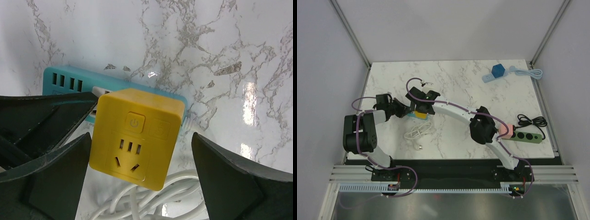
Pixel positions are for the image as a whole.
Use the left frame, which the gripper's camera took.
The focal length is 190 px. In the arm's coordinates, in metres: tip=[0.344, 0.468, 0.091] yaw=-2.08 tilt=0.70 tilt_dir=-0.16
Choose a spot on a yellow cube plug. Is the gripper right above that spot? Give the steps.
Yellow cube plug: at (137, 136)
Where the gripper would land: (140, 138)
Offset right in the picture ≈ 0.003 m
Offset up in the picture ≈ 0.009 m
Picture right, in the arm's axes = (cos(yaw), sin(yaw)) = (cos(-2.08), sin(-2.08)) = (-0.487, -0.873)
Picture up, in the arm's axes = (-sin(yaw), cos(yaw)) = (0.873, -0.487)
Move = offset right × picture right + offset up × picture up = 0.003 × (-0.487, -0.873) + 0.009 × (0.873, -0.487) = (0.006, -0.007) m
Target = tip + move = (0.344, 0.468) + (0.006, -0.007) = (0.350, 0.461) m
Distance to move = √(0.006² + (-0.007)²) = 0.009 m
Lined up (within 0.02 m)? 0.009 < 0.02, so yes
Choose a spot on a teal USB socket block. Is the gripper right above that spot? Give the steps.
Teal USB socket block: at (69, 82)
Where the gripper would land: (140, 138)
Offset right in the picture ≈ -0.090 m
Offset up in the picture ≈ 0.040 m
Picture right, in the arm's axes = (cos(yaw), sin(yaw)) = (cos(-2.08), sin(-2.08)) = (-0.487, -0.873)
Picture up, in the arm's axes = (-sin(yaw), cos(yaw)) = (0.873, -0.487)
Move = offset right × picture right + offset up × picture up = -0.090 × (-0.487, -0.873) + 0.040 × (0.873, -0.487) = (0.079, 0.059) m
Target = tip + move = (0.344, 0.468) + (0.079, 0.059) = (0.423, 0.527) m
Distance to move = √(0.079² + 0.059²) = 0.099 m
Lined up (within 0.02 m)? 0.099 ≥ 0.02, so no
